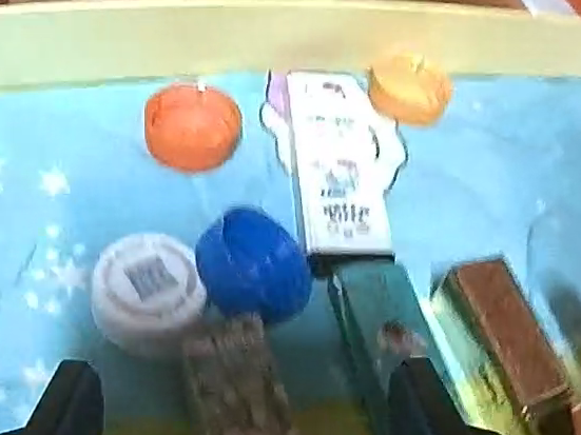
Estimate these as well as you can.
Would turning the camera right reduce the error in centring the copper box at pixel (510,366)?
yes

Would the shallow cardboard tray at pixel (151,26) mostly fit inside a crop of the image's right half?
no

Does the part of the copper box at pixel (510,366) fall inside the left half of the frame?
no

